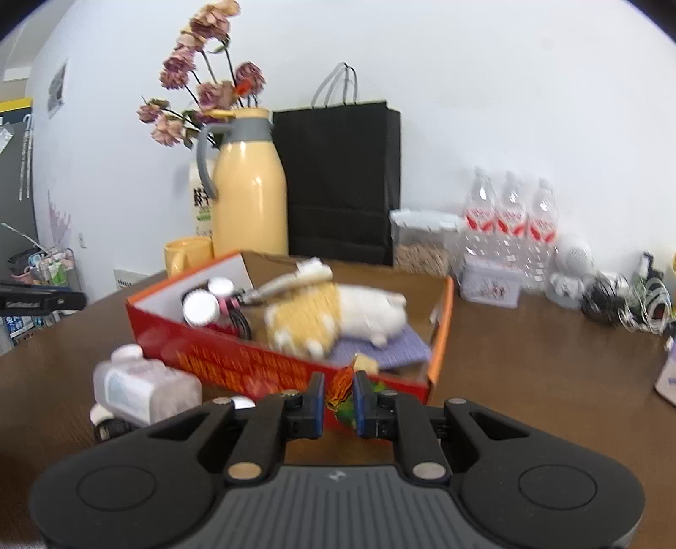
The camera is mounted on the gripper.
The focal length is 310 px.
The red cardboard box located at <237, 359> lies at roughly 24.7 cm from the camera.
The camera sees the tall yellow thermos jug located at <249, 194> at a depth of 47.2 cm.
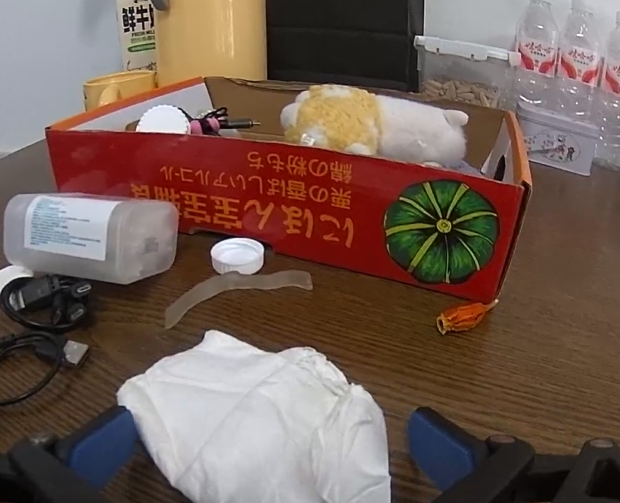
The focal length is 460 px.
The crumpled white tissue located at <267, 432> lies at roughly 12.0 cm from the camera.
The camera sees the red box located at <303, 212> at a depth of 25.1 cm.
